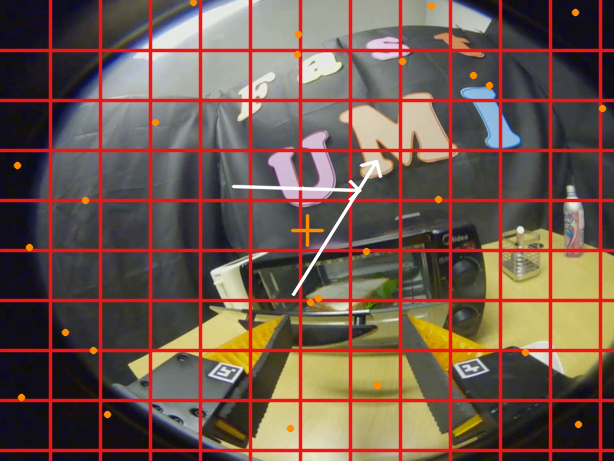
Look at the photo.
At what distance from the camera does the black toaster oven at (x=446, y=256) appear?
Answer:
Its depth is about 181 mm.
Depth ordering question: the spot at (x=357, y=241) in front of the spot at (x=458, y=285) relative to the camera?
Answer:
no
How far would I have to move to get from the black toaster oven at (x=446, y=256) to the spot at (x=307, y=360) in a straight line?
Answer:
roughly 289 mm
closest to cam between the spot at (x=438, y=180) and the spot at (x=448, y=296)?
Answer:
I'd say the spot at (x=448, y=296).
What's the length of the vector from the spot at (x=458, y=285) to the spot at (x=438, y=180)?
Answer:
I get 544 mm.
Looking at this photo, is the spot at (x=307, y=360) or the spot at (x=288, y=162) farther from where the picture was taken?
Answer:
The spot at (x=288, y=162) is the more distant one.
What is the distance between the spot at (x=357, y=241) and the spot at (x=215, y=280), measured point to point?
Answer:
The distance is about 529 mm.
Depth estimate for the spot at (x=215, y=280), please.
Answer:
The camera is 604 mm from the spot at (x=215, y=280).
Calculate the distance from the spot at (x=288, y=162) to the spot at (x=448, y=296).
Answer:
Just about 811 mm.
